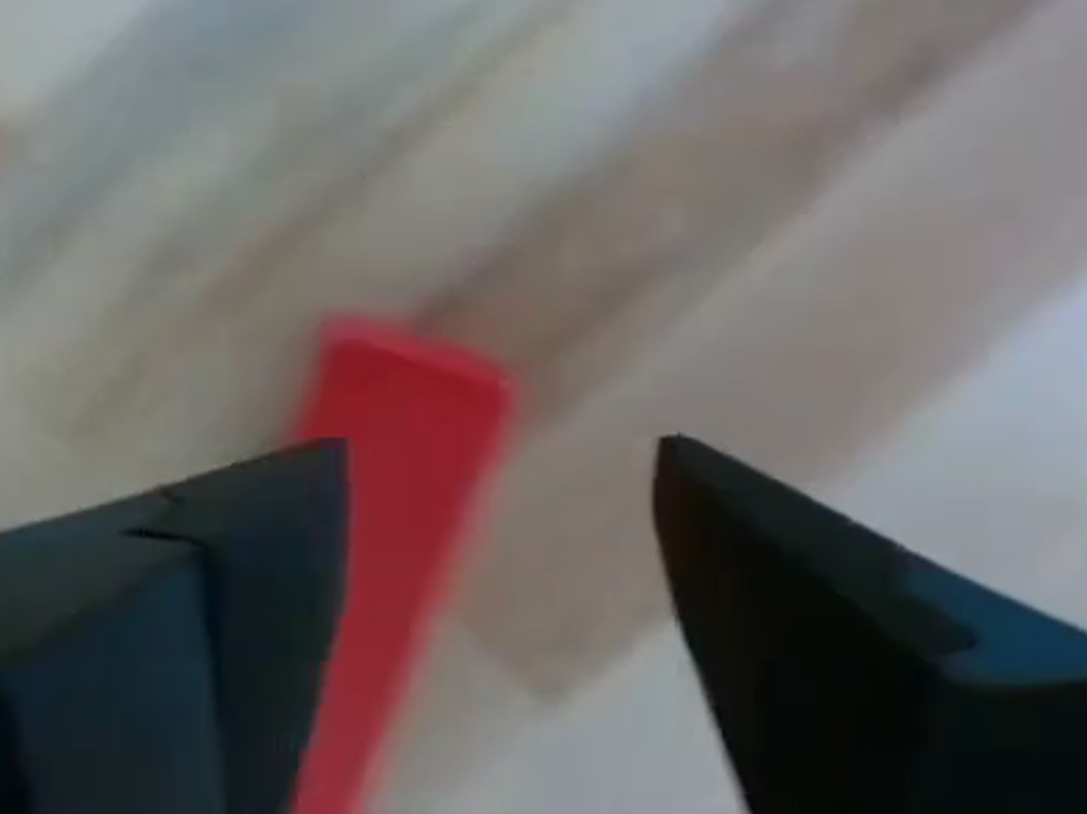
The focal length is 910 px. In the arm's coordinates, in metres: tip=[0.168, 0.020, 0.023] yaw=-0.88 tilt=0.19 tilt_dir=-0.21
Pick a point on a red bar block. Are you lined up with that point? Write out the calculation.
Red bar block: pixel (413, 397)
Where the gripper would land: (454, 403)
Offset right in the image ≈ -0.007 m
Offset up in the image ≈ 0.002 m
Image right, in the arm's axes = (cos(yaw), sin(yaw)) = (cos(-0.88), sin(-0.88)) = (0.637, -0.771)
Image up, in the arm's axes = (-sin(yaw), cos(yaw)) = (0.771, 0.637)
Move = offset right × image right + offset up × image up = -0.007 × (0.637, -0.771) + 0.002 × (0.771, 0.637) = (-0.003, 0.007) m
New position = tip + move = (0.168, 0.020) + (-0.003, 0.007) = (0.165, 0.027) m
Length of the move = √((-0.003)² + 0.007²) = 0.008 m
Lined up (within 0.02 m)? 0.008 < 0.02, so yes
